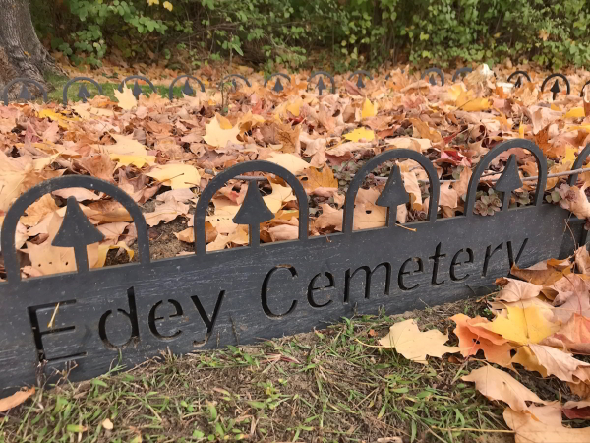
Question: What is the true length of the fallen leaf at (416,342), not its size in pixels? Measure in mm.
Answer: 102 mm

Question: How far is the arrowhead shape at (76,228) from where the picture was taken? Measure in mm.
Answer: 739 mm

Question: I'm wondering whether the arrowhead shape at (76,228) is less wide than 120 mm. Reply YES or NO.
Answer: YES

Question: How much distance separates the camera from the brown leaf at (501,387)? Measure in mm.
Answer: 786 mm

